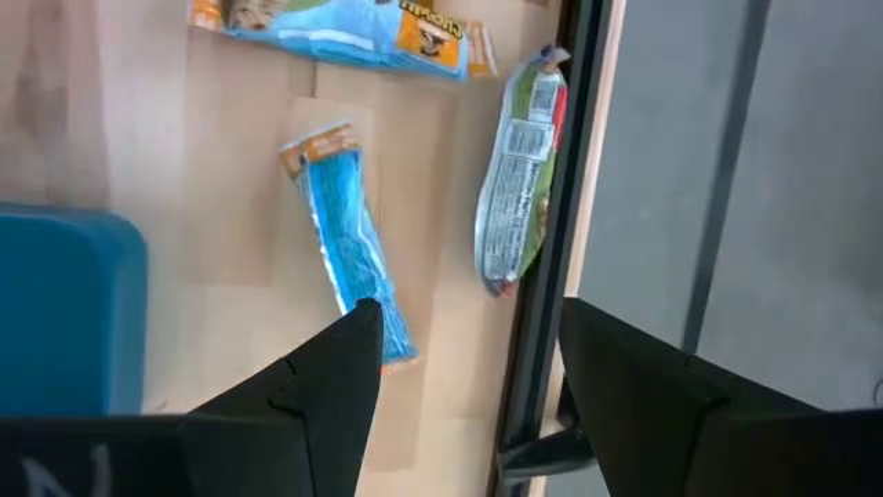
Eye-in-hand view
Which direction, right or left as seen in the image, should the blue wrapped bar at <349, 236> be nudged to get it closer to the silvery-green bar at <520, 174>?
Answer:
right
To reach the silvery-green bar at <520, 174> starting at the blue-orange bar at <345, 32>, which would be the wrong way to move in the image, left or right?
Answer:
left
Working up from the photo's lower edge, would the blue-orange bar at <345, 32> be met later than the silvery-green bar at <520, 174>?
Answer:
yes
